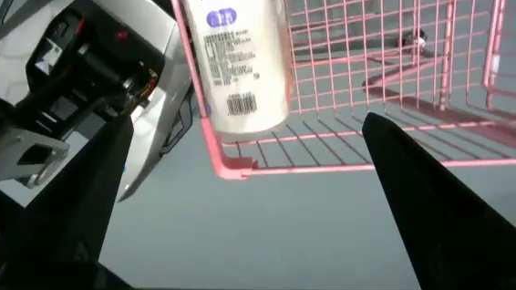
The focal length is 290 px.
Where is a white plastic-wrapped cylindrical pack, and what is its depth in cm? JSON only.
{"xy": [235, 5], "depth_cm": 22.4}
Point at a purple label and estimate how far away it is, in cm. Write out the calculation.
Location: (221, 18)
Opposite edges: (207, 20), (236, 15)
Size in pixels = sqrt((236 - 207)^2 + (20 - 15)^2) = 29 px
Physical size: about 2.3 cm
Depth = focal length * physical size / size in pixels = 290 * 2.3 / 29 = 23.0 cm
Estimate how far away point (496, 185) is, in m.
1.074
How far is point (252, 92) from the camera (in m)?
0.251
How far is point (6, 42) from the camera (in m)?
0.725
